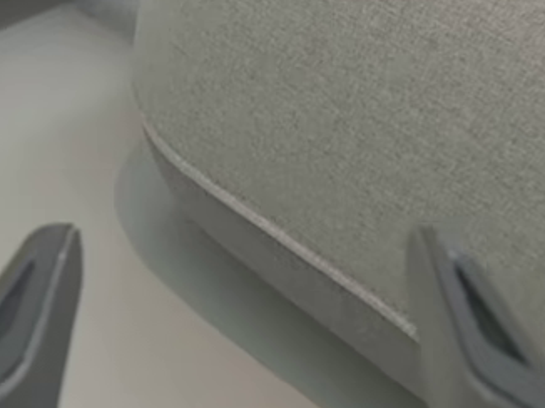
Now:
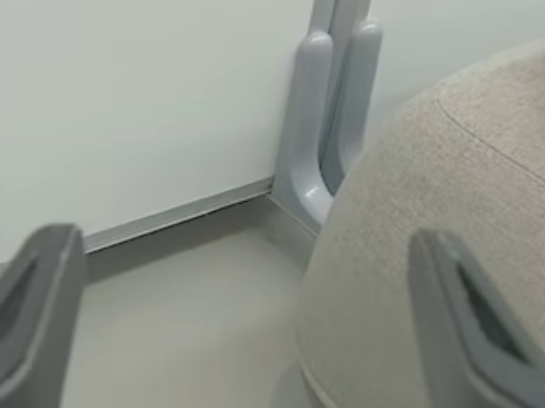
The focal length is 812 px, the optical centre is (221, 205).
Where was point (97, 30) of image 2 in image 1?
out of view
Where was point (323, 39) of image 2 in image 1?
out of view
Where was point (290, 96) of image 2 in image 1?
out of view
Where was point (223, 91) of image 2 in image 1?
out of view
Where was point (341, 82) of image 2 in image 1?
out of view
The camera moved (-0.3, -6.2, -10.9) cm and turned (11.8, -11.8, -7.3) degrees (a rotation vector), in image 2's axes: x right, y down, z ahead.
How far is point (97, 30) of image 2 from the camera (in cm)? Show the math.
Match in image 1: out of view, so can't triangulate
Estimated depth ≈ 62.3 cm
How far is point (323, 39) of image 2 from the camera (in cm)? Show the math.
Match in image 1: out of view, so can't triangulate
Estimated depth ≈ 76.8 cm
